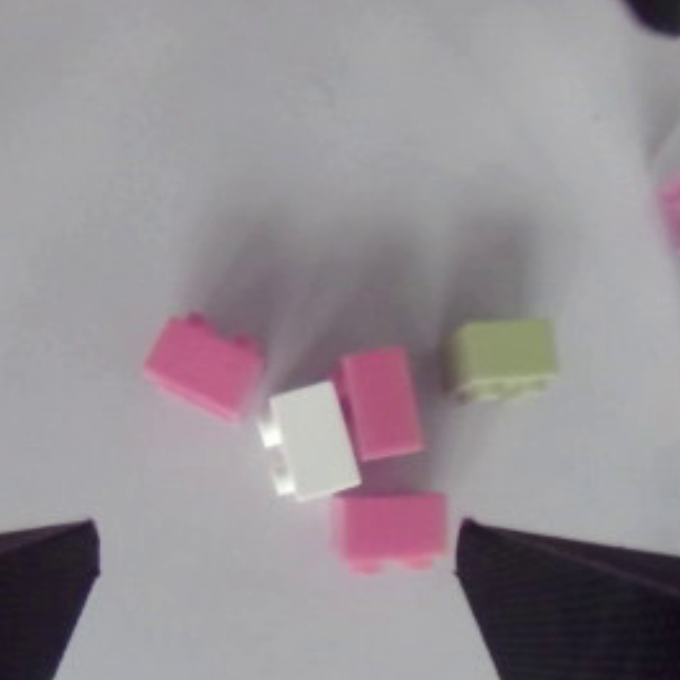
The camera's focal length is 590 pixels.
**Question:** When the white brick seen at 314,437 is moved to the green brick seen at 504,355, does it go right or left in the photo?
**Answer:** right

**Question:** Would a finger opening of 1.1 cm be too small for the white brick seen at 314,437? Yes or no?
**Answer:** yes

